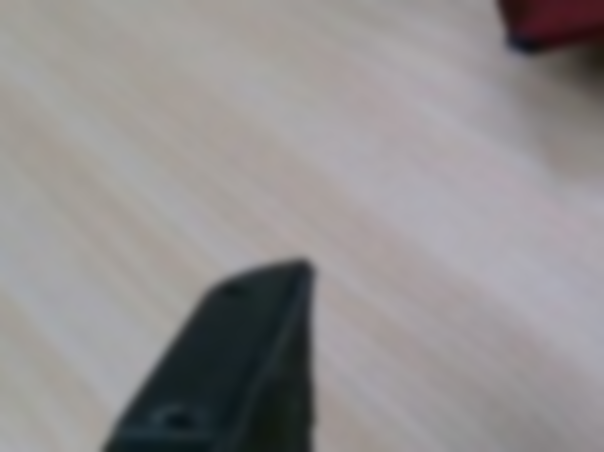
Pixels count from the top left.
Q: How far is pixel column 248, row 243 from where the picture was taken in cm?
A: 18.8
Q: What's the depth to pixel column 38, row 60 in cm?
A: 23.8
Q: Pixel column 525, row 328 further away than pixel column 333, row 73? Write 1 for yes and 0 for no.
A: 0
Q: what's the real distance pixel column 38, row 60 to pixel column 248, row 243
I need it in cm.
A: 8.2
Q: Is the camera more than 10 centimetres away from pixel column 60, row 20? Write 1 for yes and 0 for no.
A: 1
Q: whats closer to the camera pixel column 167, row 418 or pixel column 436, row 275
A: pixel column 167, row 418
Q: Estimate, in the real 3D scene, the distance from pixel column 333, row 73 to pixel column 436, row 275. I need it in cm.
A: 5.5
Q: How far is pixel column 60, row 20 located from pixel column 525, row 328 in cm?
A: 14.2
